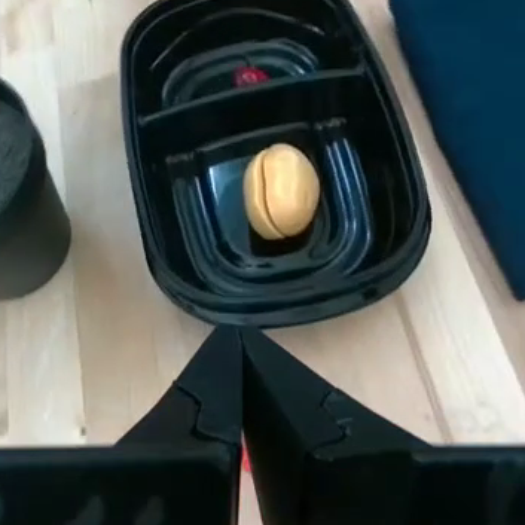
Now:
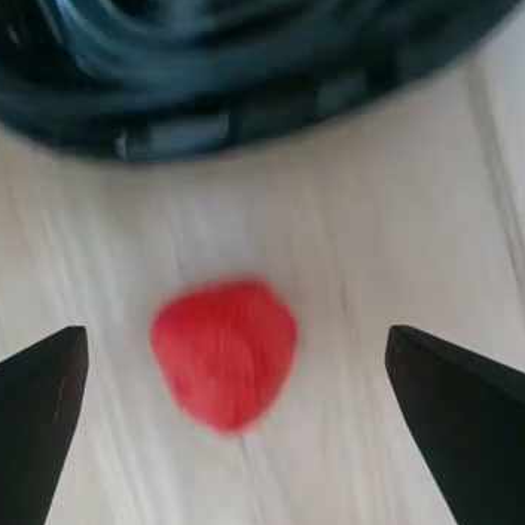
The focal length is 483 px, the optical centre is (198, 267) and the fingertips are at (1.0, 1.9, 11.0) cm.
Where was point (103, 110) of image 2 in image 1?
[213, 300]
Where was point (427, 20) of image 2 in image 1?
[375, 276]
